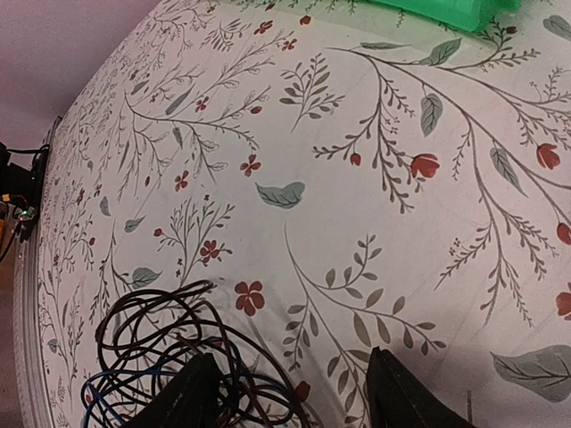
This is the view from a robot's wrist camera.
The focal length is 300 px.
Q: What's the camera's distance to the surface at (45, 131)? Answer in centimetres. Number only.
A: 54.4
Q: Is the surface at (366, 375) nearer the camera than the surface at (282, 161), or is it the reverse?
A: surface at (366, 375)
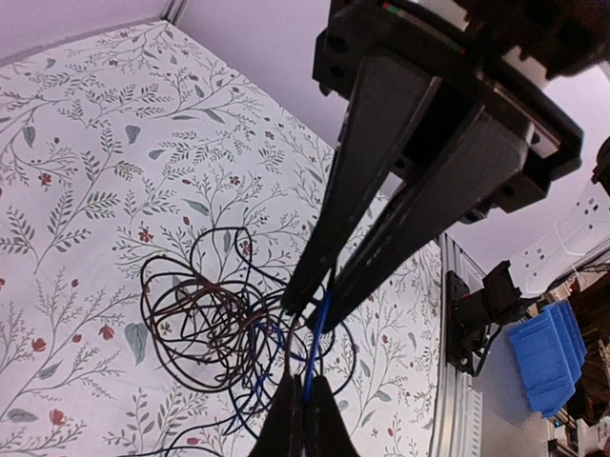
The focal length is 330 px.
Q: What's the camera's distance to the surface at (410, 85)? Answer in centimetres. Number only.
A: 7.8
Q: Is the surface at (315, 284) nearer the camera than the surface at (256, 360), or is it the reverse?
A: surface at (315, 284)
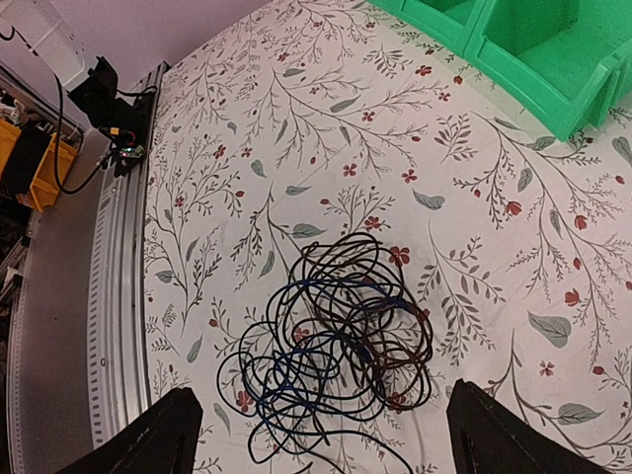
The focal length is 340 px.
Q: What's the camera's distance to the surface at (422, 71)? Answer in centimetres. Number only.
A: 30.4
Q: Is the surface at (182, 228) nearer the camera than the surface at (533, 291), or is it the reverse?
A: surface at (533, 291)
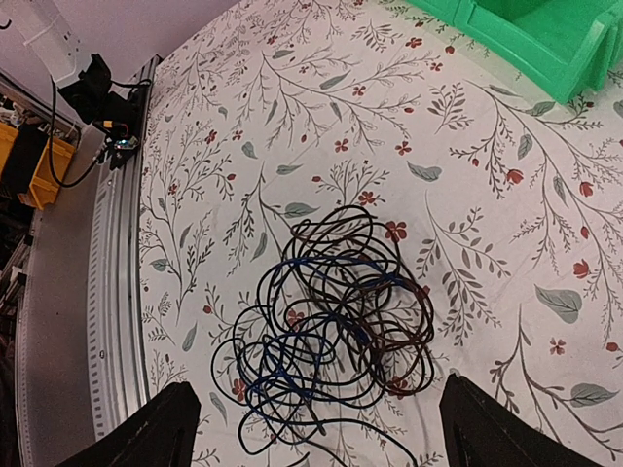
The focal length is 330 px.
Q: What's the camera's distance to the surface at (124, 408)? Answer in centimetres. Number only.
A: 28.8
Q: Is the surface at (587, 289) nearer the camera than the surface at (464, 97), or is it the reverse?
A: surface at (587, 289)
